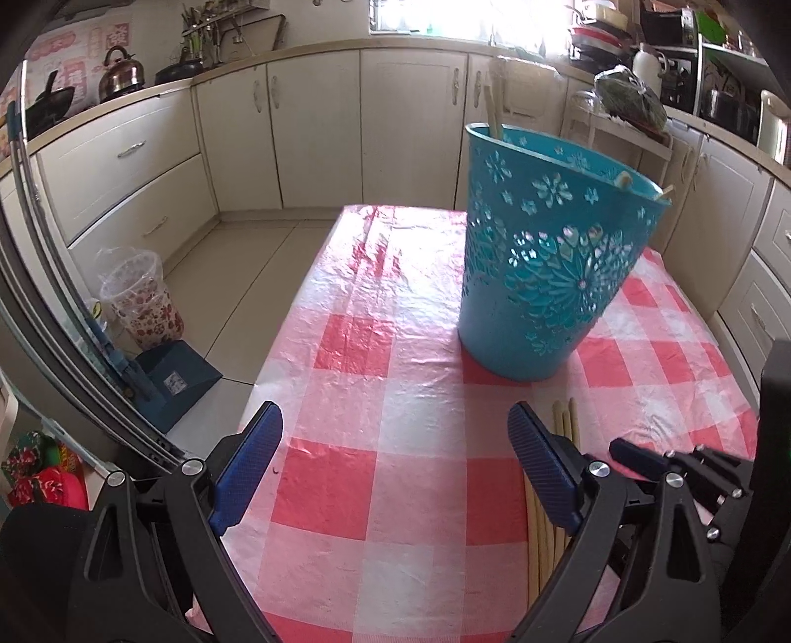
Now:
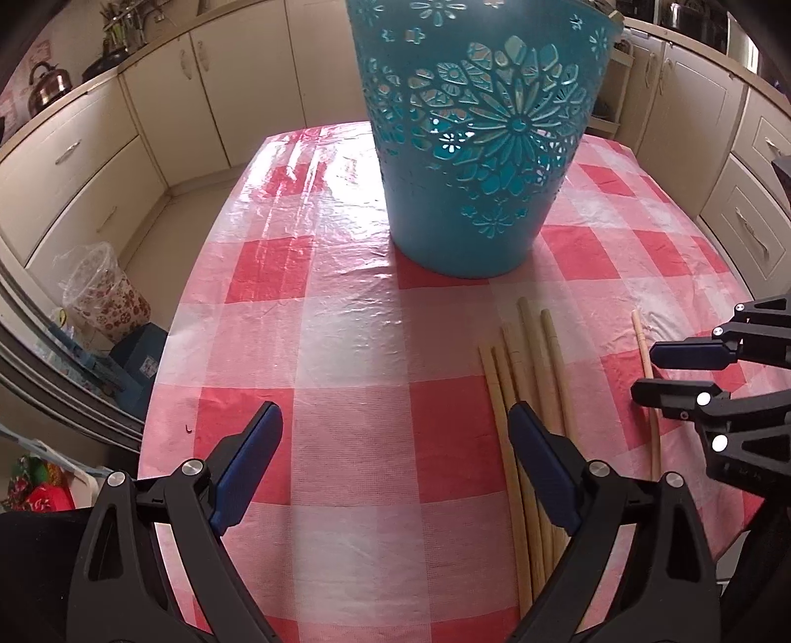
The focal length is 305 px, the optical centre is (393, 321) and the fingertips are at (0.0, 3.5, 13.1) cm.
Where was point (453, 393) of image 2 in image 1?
[497, 469]
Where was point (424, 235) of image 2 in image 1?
[492, 345]
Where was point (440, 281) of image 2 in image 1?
[495, 380]
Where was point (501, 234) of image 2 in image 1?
[549, 353]
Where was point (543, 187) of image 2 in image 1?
[587, 324]
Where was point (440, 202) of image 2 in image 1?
[512, 326]
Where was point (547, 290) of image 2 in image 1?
[574, 395]
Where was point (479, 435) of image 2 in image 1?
[513, 501]
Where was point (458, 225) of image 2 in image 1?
[520, 343]
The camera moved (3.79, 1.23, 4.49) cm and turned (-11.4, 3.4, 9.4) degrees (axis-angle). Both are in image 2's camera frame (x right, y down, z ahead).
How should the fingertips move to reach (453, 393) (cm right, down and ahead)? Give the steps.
Match in image 1: (497, 469)
Lens distortion: too large to triangulate
Depth by eye: about 13.9 cm
Right of the camera = (x - centre x) * depth / focal length = (453 - 393) * 13.9 / 305 = 2.7 cm
Down from the camera = (y - centre y) * depth / focal length = (393 - 321) * 13.9 / 305 = 3.3 cm
Offset = (right, down, depth) - fingertips = (2.7, 3.3, 13.9) - (0.0, 3.5, 13.1) = (2.7, -0.2, 0.8) cm
If I closed now, would that point be between the fingertips? maybe
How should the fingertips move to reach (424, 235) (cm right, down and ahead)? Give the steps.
Match in image 1: (492, 345)
Lens distortion: too large to triangulate
Depth by eye: about 16.1 cm
Right of the camera: about 1.7 cm
Down from the camera: about -4.7 cm
Offset = (right, down, depth) - fingertips = (1.7, -4.7, 16.1) - (0.0, 3.5, 13.1) = (1.7, -8.2, 3.0) cm
If I closed now, would that point be between the fingertips? no
